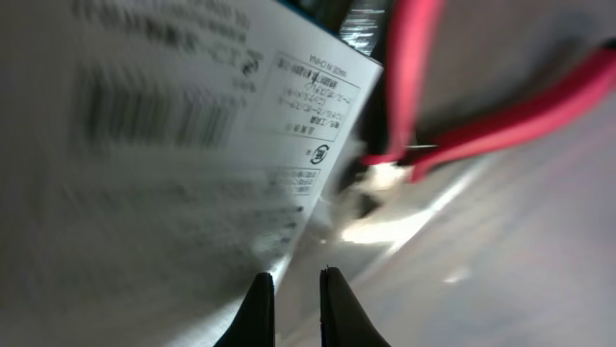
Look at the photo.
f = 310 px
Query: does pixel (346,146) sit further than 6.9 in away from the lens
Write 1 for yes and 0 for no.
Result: 0
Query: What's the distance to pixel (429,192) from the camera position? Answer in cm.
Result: About 13.4 cm from the camera.
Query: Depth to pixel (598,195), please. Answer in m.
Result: Roughly 0.139 m.
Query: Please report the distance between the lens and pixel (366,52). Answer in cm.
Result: Around 10.9 cm.
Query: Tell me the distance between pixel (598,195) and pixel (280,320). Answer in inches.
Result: They're about 6.1 in apart.
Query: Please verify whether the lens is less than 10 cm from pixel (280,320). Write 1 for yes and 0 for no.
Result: 1
